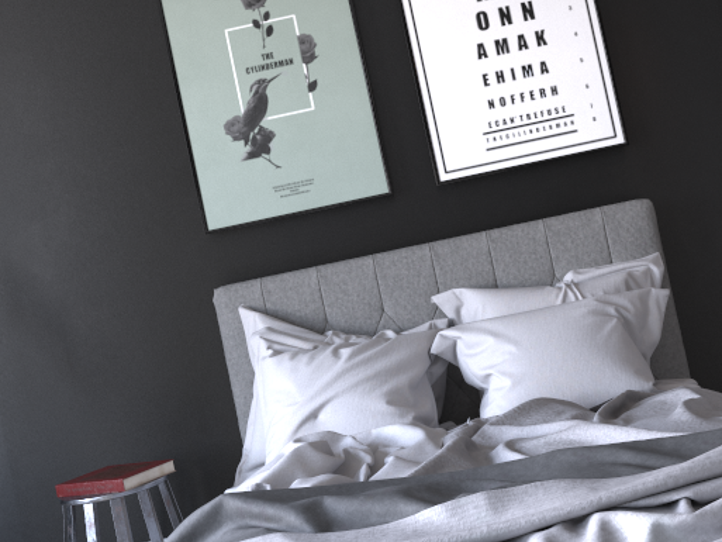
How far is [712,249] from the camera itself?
16.6 ft

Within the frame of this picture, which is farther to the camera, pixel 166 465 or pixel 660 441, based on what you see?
pixel 166 465

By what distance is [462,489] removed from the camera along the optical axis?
10.0ft

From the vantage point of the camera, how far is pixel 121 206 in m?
5.18

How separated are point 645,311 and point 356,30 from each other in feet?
5.30

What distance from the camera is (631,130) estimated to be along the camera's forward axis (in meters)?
5.06

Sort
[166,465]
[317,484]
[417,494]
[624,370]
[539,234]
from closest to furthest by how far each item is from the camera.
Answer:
1. [417,494]
2. [317,484]
3. [624,370]
4. [166,465]
5. [539,234]

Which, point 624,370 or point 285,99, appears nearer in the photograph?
point 624,370

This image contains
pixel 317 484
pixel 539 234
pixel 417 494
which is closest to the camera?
pixel 417 494

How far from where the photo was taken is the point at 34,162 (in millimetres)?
5199

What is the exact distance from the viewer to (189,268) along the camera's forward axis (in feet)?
17.0

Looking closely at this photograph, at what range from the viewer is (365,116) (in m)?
5.06

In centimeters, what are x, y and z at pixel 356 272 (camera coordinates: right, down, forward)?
(-2, 0, 498)

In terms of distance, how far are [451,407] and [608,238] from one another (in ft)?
2.98

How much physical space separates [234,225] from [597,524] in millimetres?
2758

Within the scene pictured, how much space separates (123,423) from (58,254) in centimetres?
75

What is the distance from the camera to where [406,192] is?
201 inches

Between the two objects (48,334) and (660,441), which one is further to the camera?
(48,334)

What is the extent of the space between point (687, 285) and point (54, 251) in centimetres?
261

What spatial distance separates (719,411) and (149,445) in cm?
250

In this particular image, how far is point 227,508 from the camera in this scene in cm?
313

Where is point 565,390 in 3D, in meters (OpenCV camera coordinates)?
(0.70, 0.41, 4.29)

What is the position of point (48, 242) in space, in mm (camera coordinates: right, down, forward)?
(-1305, -119, 5209)
